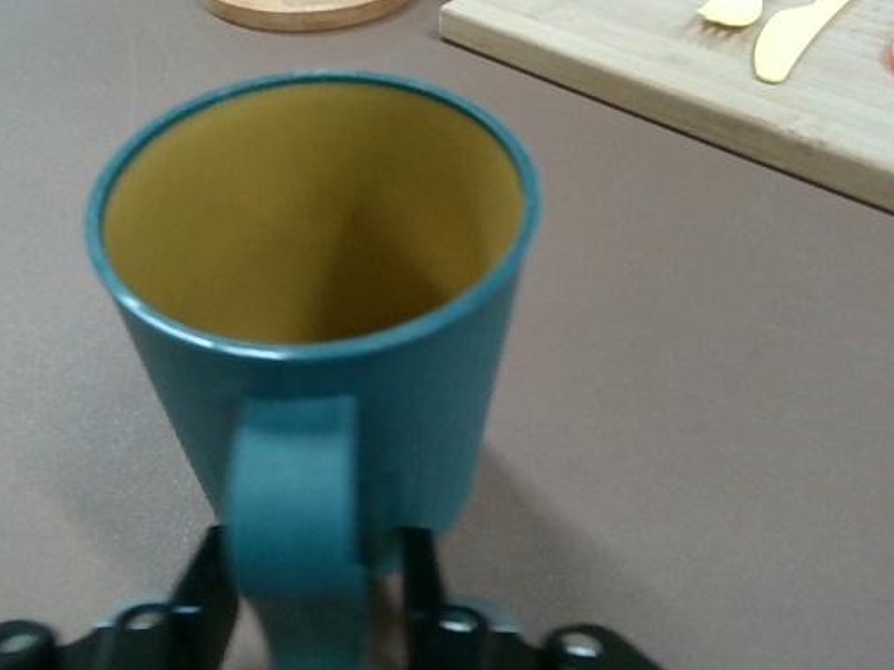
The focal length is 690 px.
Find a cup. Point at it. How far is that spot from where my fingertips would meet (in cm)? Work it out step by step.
Where the fingertips would meet: pixel (316, 591), depth ≈ 16.4 cm
Cup: pixel (308, 239), depth ≈ 17.7 cm
Forward = object depth - fingertip depth = 17.7 - 16.4 = 1.3 cm
Right of the fingertips ≈ -0.3 cm
Down from the fingertips ≈ -8.6 cm
Total distance = sqrt(forward^2 + right^2 + down^2) = sqrt(1.3^2 + (-0.3)^2 + (-8.6)^2) = 8.7 cm
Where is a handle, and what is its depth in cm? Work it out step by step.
Position in the image: (292, 546)
Edges: (227, 546), (358, 539)
Span in the image = sqrt((358 - 227)^2 + (546 - 539)^2) = 131 px
Real span ≈ 1.8 cm
Distance = focal length * real span / span in the image = 690 * 1.8 / 131 = 9.5 cm
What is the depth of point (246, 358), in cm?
9.6
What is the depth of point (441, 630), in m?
0.115
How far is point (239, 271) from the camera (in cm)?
17.0
